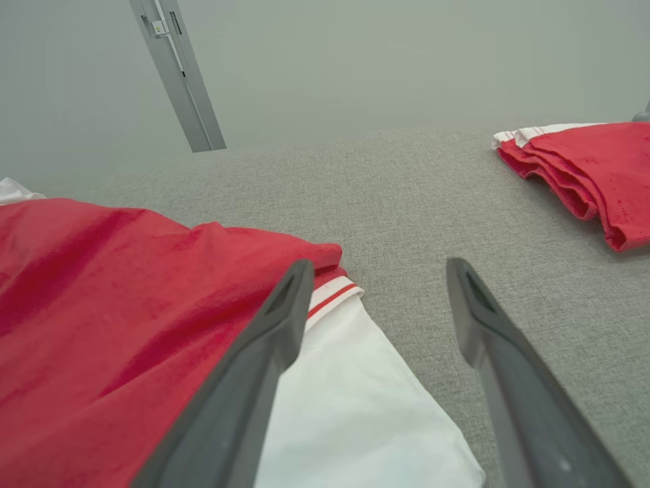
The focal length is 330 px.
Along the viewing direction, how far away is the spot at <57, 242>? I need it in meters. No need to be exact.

0.22

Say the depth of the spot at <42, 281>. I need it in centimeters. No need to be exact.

22

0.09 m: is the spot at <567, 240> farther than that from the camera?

Yes.

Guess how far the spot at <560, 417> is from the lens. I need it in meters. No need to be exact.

0.06

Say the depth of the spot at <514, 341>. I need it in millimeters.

73

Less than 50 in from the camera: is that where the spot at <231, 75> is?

Yes.

